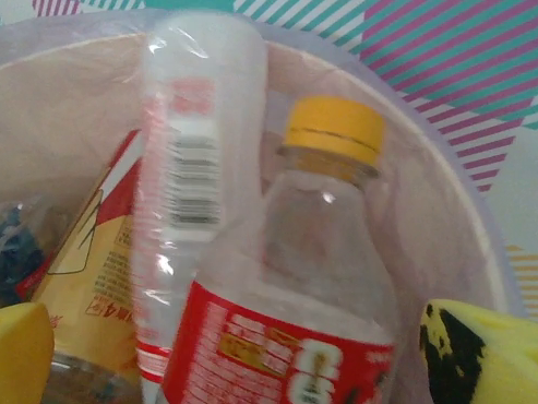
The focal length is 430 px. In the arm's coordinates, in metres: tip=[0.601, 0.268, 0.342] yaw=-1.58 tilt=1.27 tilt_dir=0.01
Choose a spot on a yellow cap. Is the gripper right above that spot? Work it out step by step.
Yellow cap: at (334, 127)
Where the gripper would land: (241, 363)
Error right in the picture ≈ 0.031 m
Error up in the picture ≈ 0.057 m
Picture right, in the arm's axes = (cos(yaw), sin(yaw)) = (cos(-1.58), sin(-1.58)) = (-0.009, -1.000)
Picture up, in the arm's axes = (-sin(yaw), cos(yaw)) = (1.000, -0.009)
Move = error right · picture right + error up · picture up = 0.031 · (-0.009, -1.000) + 0.057 · (1.000, -0.009) = (0.057, -0.032) m
New position = tip + move = (0.601, 0.268) + (0.057, -0.032) = (0.658, 0.236) m
Length of the move = √(0.057² + (-0.032)²) = 0.065 m
Lined up (within 0.02 m)? 0.065 ≥ 0.02, so no
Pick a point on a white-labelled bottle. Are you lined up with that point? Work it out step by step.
White-labelled bottle: at (195, 174)
Where the gripper would land: (241, 363)
Error right in the picture ≈ -0.016 m
Error up in the picture ≈ 0.074 m
Picture right, in the arm's axes = (cos(yaw), sin(yaw)) = (cos(-1.58), sin(-1.58)) = (-0.009, -1.000)
Picture up, in the arm's axes = (-sin(yaw), cos(yaw)) = (1.000, -0.009)
Move = error right · picture right + error up · picture up = -0.016 · (-0.009, -1.000) + 0.074 · (1.000, -0.009) = (0.074, 0.015) m
New position = tip + move = (0.601, 0.268) + (0.074, 0.015) = (0.675, 0.283) m
Length of the move = √(0.074² + 0.015²) = 0.076 m
Lined up (within 0.02 m)? 0.076 ≥ 0.02, so no
